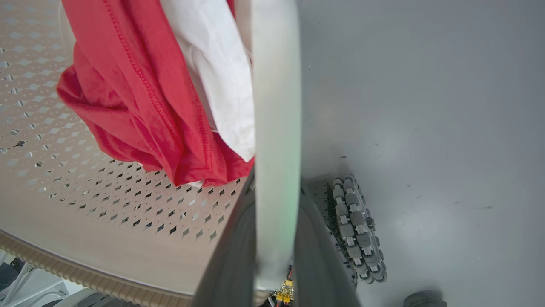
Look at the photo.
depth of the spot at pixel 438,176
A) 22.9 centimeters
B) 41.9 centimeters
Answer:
A)
